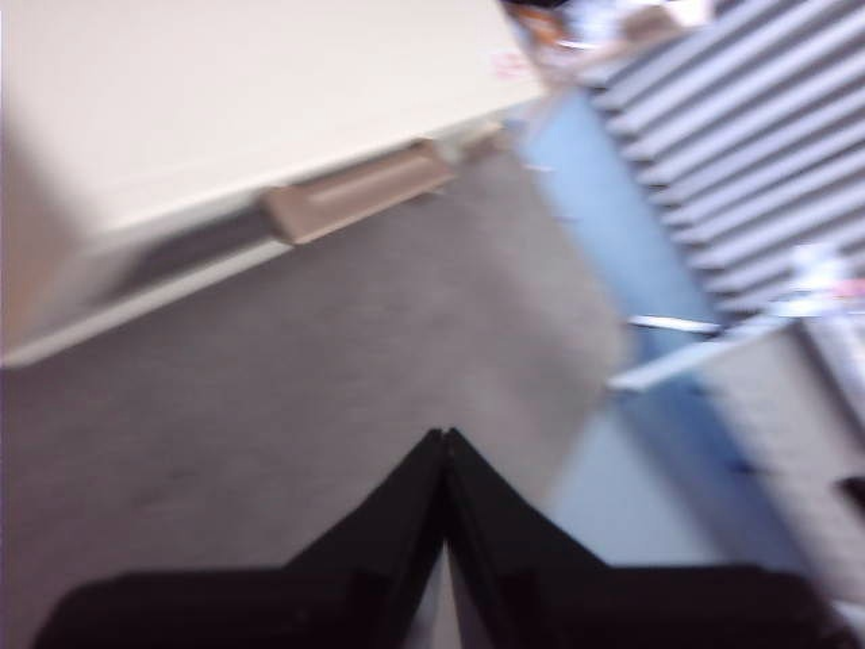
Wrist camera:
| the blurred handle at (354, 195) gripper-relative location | 4.4 centimeters to the left, 2.6 centimeters up and 19.6 centimeters forward. |
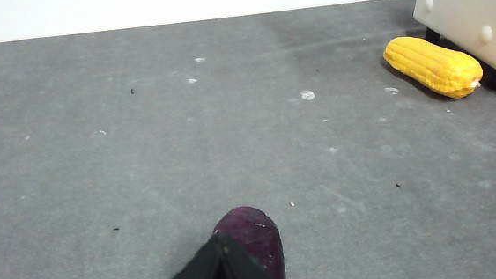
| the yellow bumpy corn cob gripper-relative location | 21.8 centimeters to the right, 2.4 centimeters up and 32.3 centimeters forward. |
